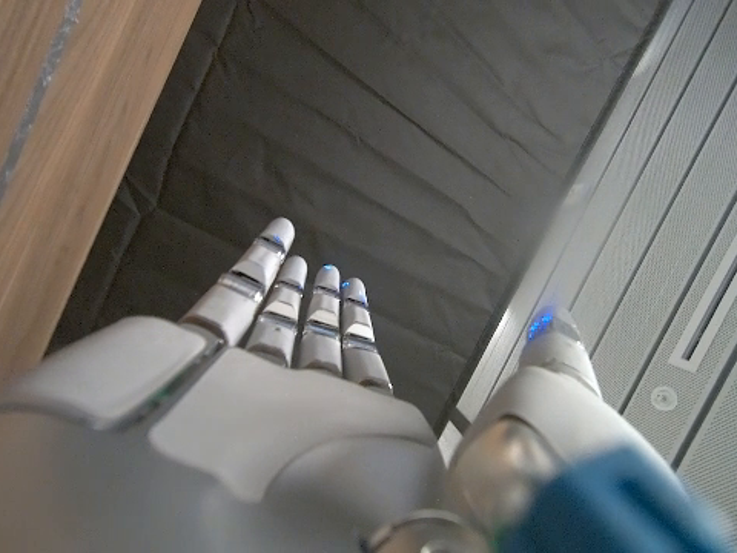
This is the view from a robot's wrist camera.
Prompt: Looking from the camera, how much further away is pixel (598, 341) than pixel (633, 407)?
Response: 8.7 inches.

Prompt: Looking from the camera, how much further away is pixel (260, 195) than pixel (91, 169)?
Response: 6.1 inches.

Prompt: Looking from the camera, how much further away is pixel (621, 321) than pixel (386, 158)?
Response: 23.3 inches.

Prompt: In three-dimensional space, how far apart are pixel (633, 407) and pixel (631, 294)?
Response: 16.3 inches.

